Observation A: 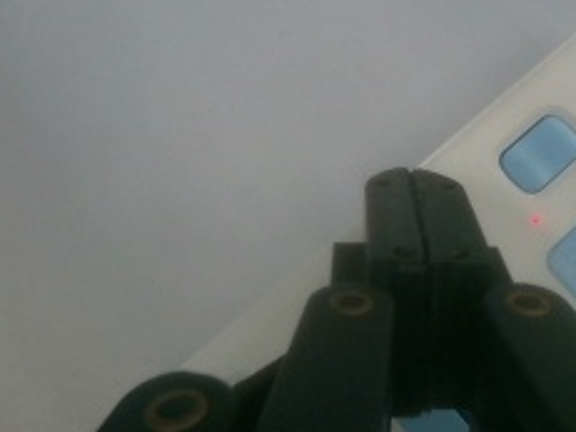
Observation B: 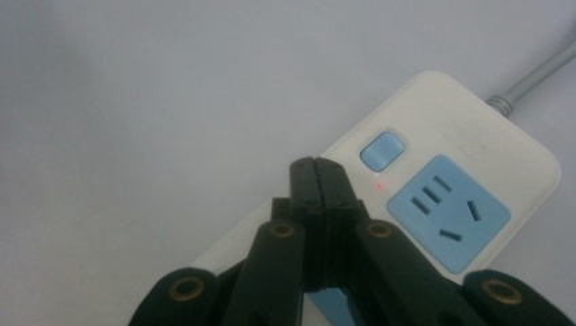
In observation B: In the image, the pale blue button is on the right.
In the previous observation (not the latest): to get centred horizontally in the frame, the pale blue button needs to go left.
